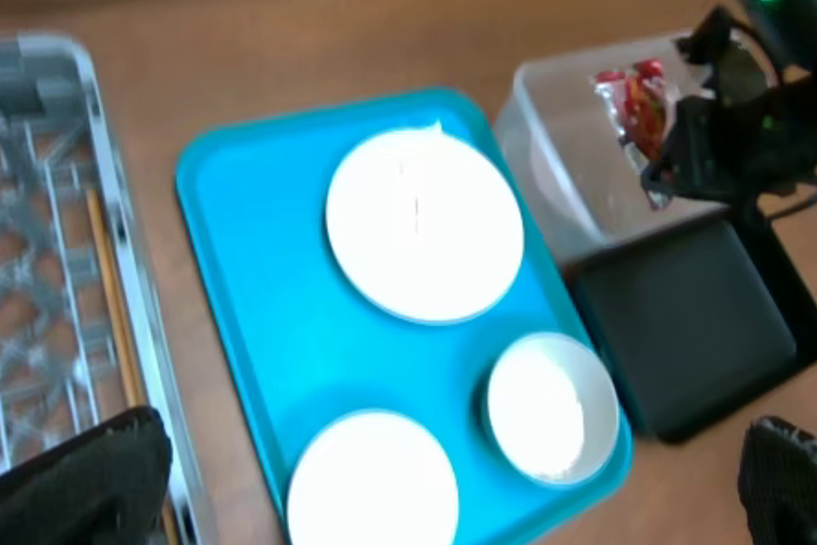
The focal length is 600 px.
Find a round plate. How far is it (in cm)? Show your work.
Location: (424, 208)
Endpoints: (351, 152), (498, 299)
Size in pixels = √((498 - 351)² + (299 - 152)²) = 208 px
Real size ≈ 18.8 cm
Distance from the camera = focal length × real size / size in pixels = 600 × 18.8 / 208 = 54.2 cm
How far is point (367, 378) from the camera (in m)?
0.491
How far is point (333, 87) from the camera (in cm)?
59.1
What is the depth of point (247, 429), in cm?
45.0
